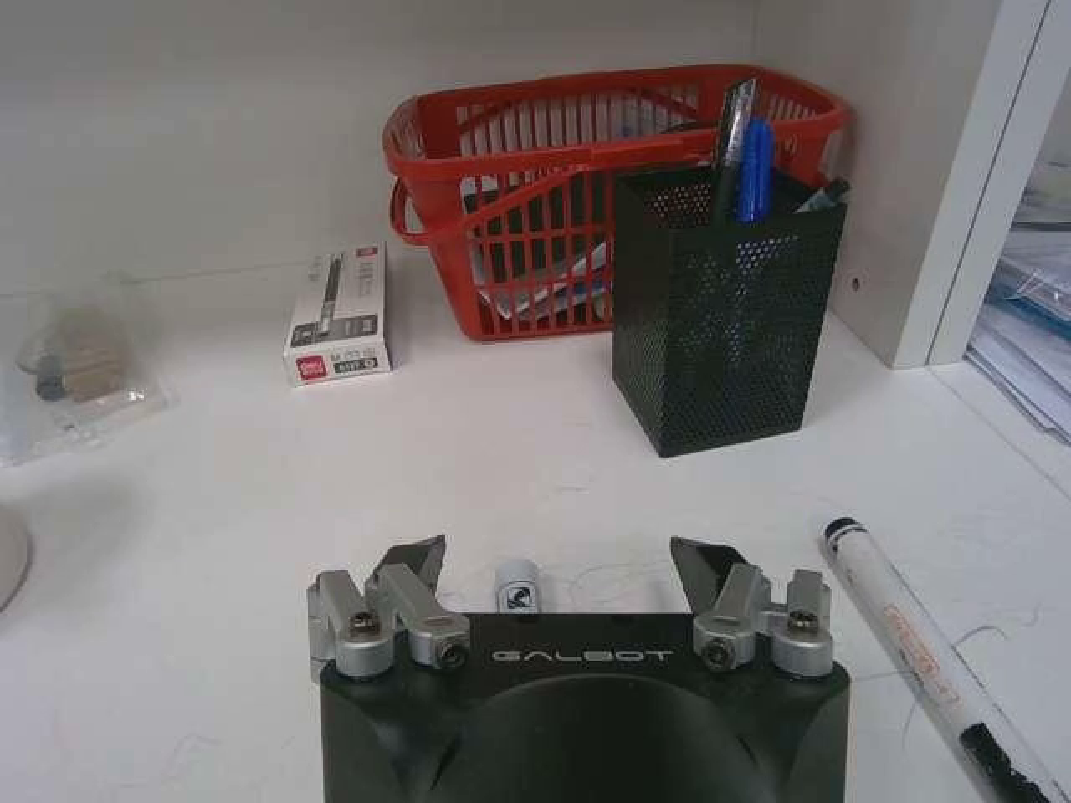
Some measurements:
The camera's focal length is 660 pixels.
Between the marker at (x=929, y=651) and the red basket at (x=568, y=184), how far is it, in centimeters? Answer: 24.6 centimeters
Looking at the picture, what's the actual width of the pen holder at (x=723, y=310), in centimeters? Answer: 9.6 centimeters
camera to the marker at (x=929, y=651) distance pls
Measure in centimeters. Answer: 20.5 centimeters
